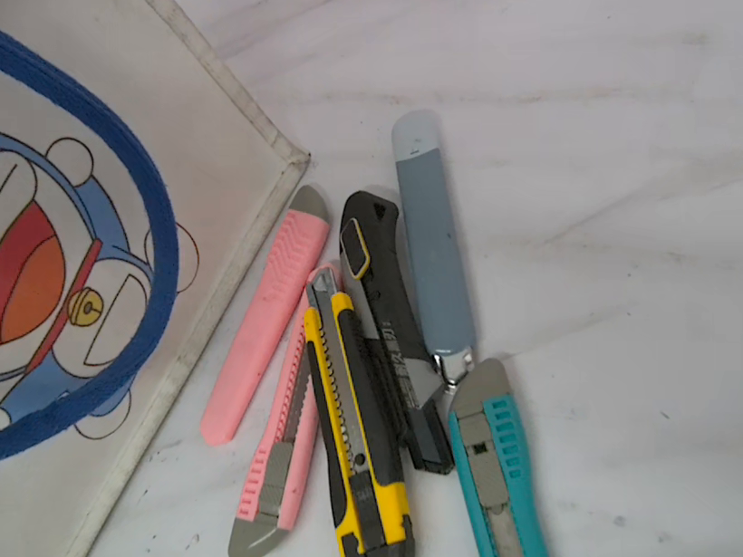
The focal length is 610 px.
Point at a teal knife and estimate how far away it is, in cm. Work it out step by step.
Position in the image: (489, 443)
Opposite edges: (455, 463), (529, 445)
Size in the image = √((529 − 455)² + (463 − 445)²) = 76 px
True size ≈ 3.5 cm
Distance from the camera = focal length × true size ÷ size in the image = 610 × 3.5 ÷ 76 = 28.1 cm
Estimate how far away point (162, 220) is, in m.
0.309
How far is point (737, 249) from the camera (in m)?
0.289
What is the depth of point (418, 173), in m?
0.362
